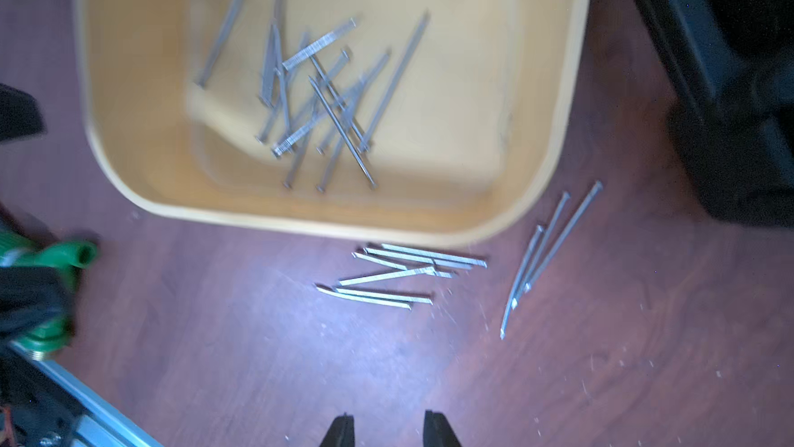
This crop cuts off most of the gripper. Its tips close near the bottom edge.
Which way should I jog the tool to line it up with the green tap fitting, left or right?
left
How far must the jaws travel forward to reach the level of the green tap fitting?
roughly 140 mm
